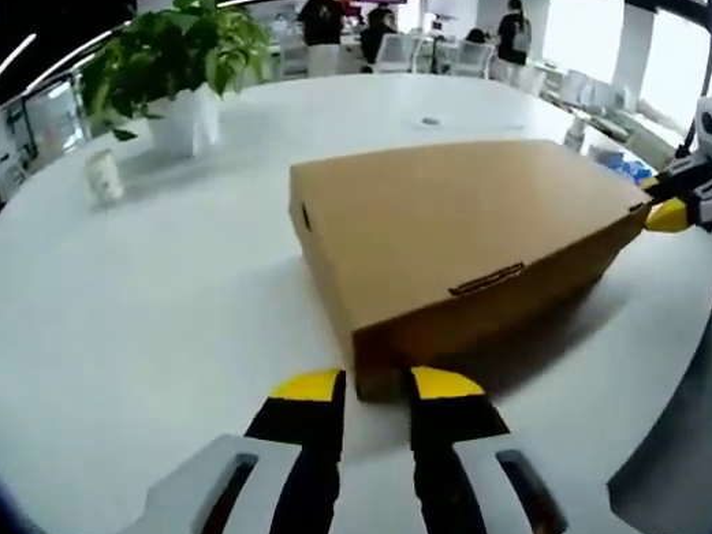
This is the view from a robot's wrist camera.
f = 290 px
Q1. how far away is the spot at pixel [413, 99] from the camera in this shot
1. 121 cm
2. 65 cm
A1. 2. 65 cm

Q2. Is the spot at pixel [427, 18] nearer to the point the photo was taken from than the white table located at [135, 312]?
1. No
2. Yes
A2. 1. No

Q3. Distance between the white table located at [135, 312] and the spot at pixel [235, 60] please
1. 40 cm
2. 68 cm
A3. 1. 40 cm

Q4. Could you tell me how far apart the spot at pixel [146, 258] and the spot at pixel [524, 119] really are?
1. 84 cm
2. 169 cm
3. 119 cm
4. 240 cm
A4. 1. 84 cm

